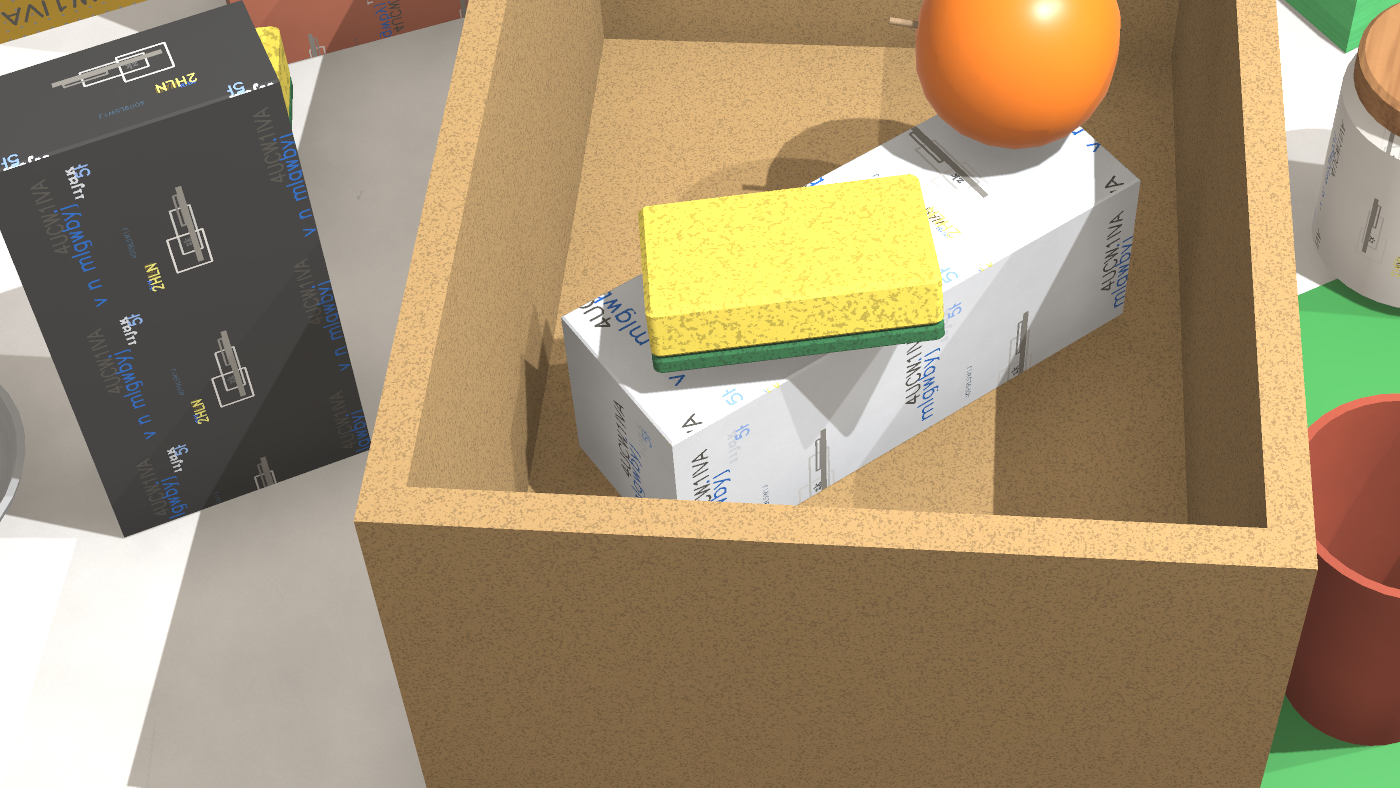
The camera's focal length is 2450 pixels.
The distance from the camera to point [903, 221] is 811 mm.
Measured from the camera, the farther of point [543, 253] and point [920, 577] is point [543, 253].
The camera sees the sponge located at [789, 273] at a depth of 796 mm.
